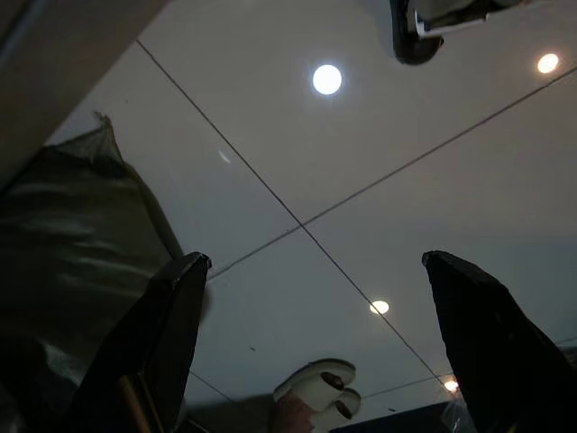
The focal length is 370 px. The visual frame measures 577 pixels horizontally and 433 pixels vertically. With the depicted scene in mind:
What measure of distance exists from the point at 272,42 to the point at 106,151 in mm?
330

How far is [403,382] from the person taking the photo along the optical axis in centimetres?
91.9

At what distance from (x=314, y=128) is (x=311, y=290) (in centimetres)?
36.3

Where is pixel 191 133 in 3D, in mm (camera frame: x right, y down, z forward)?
(-172, -134, 621)

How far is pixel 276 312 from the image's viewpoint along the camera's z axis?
838 millimetres

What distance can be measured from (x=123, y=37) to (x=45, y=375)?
0.475m

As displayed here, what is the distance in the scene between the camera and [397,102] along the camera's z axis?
57.0 centimetres

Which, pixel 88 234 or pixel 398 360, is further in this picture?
pixel 398 360

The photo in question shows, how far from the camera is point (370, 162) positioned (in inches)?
24.62

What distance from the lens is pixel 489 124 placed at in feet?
1.882

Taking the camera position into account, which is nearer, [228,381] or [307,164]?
[307,164]

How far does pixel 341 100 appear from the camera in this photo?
577 mm

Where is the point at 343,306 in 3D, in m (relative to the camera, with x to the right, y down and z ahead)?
(0.110, 0.205, 0.812)

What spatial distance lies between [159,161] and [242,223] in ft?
0.625

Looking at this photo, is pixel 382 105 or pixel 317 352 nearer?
pixel 382 105

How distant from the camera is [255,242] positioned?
73.7 centimetres

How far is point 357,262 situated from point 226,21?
49.1 cm

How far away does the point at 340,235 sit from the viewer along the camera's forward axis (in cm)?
71.3

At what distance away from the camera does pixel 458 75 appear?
54.2cm

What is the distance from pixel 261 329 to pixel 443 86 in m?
0.641

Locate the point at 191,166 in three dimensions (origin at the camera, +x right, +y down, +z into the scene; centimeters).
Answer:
(-18.0, -8.4, 65.1)
